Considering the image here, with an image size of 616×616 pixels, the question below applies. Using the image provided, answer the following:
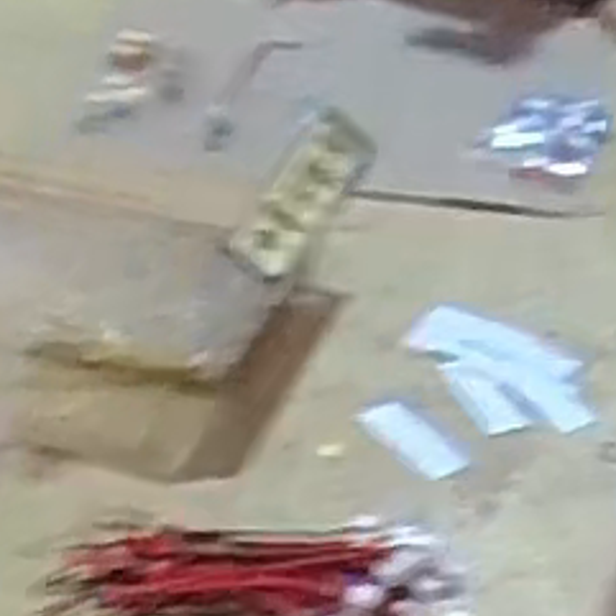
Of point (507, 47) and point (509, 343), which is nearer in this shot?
point (509, 343)

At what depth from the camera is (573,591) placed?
1.567 ft

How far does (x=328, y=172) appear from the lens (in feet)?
1.992

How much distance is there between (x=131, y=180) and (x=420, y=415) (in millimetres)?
208

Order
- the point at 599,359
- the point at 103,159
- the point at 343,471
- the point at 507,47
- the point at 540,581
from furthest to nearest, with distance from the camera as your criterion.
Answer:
the point at 507,47 > the point at 103,159 > the point at 599,359 > the point at 343,471 > the point at 540,581

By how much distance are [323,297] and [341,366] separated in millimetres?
49

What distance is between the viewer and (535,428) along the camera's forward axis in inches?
21.79

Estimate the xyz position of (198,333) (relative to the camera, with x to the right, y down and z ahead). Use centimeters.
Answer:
(-4.3, 1.1, 59.3)

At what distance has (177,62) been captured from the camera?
818mm

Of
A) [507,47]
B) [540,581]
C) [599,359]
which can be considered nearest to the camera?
[540,581]

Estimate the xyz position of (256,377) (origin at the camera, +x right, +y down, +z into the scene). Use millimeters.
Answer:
(-20, 27, 585)

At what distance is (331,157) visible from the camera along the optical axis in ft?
2.011

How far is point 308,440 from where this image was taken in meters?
0.541

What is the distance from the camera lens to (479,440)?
0.547m

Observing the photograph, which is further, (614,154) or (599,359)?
(614,154)

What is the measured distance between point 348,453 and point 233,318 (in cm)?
8.9

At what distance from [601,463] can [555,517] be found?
0.128 feet

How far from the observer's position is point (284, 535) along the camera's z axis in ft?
1.650

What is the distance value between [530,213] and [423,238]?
0.058 m

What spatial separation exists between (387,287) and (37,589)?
0.731 feet

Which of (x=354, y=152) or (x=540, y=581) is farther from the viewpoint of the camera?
(x=354, y=152)

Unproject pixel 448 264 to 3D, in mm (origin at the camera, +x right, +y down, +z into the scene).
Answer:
(63, -19, 657)

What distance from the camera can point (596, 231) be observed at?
0.680 m
